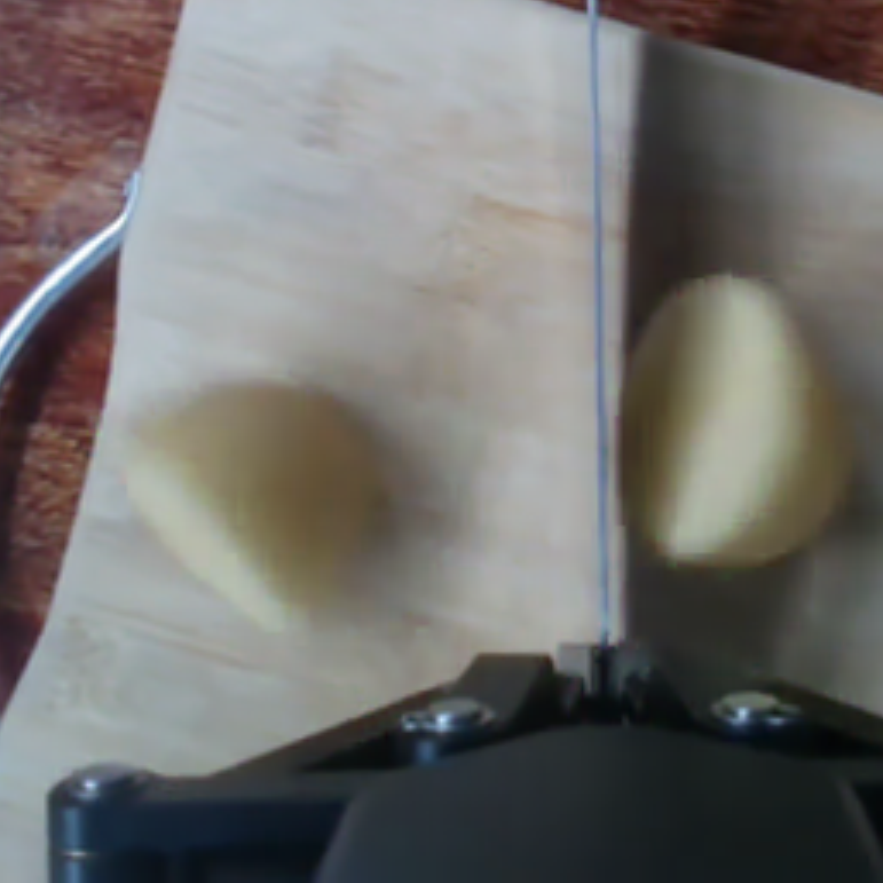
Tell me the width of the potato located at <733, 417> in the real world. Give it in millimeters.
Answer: 37 millimeters
